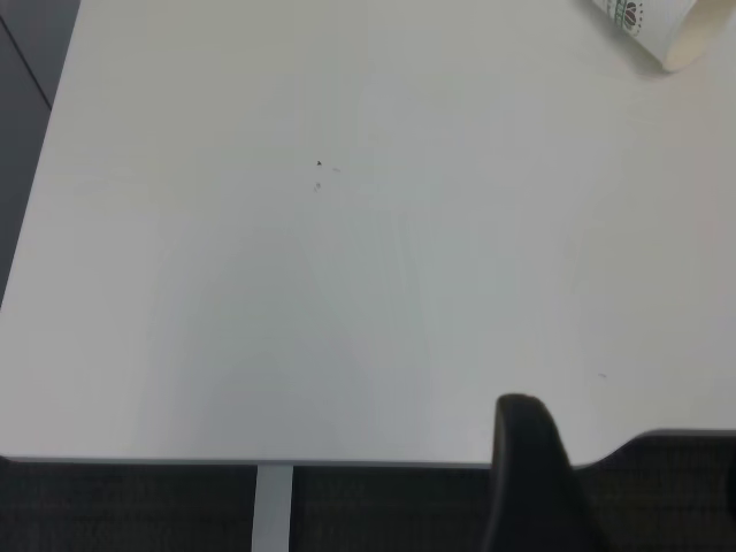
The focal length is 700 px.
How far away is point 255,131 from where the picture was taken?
56.9 centimetres

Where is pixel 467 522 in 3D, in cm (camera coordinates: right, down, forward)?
(15.3, 40.0, 118.7)

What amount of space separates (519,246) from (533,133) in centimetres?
10.8

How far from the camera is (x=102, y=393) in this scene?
471mm

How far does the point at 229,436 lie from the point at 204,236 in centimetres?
15.3

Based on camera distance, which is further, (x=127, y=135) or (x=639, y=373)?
(x=127, y=135)

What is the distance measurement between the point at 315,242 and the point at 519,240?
153 mm

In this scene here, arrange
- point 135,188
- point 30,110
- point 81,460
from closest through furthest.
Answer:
point 81,460
point 135,188
point 30,110

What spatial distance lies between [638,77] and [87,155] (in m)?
0.454

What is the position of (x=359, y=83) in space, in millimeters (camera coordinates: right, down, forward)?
(-14, -169, 594)

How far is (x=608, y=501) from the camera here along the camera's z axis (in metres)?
1.203

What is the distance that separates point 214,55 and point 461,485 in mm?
860

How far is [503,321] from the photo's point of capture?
19.76 inches

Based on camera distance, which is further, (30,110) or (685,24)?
(30,110)

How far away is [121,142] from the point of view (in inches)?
22.07

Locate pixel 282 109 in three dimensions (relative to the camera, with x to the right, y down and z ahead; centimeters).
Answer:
(-7.7, -14.3, 57.9)

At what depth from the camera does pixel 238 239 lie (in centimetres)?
52.5

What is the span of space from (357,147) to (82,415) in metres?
0.282

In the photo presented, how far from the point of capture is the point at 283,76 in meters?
0.595

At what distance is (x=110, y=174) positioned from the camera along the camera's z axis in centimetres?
54.7

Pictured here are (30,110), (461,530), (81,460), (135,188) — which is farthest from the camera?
(461,530)

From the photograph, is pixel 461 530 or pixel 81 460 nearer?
pixel 81 460

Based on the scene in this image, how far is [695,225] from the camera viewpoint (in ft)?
1.777
